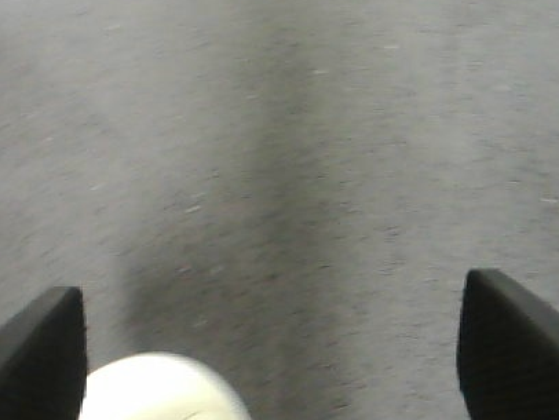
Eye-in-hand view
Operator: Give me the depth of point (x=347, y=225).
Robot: about 43.6 centimetres
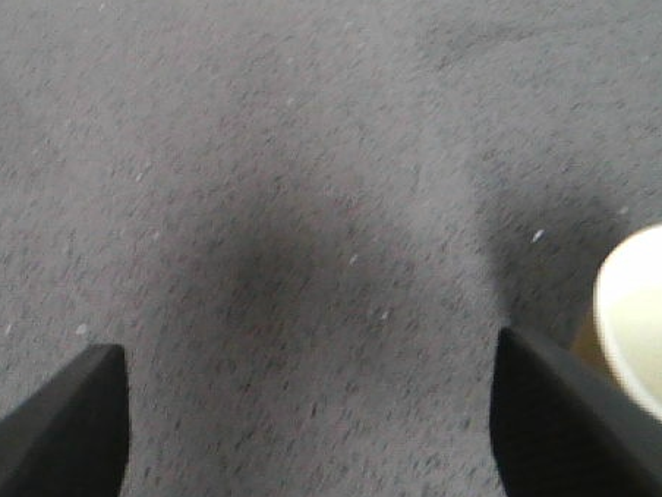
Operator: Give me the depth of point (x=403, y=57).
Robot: about 49.2 centimetres
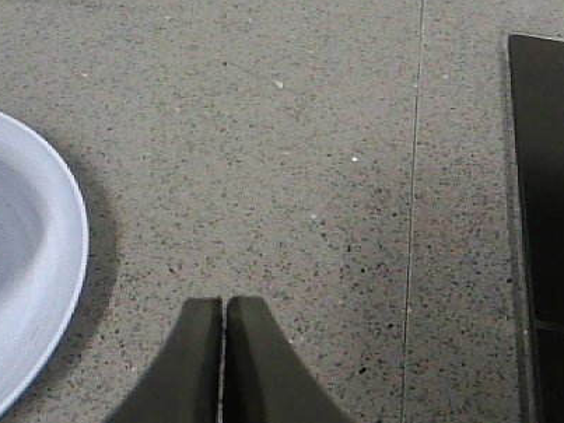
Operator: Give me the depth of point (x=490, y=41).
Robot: about 50.1 centimetres
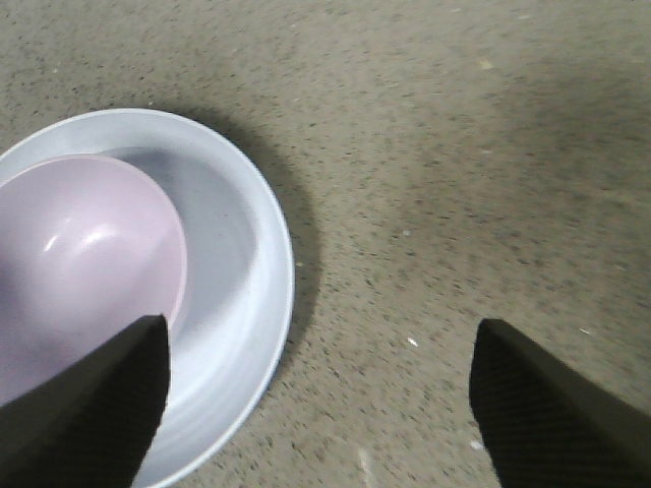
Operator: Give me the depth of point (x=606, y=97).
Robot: about 31.0 centimetres
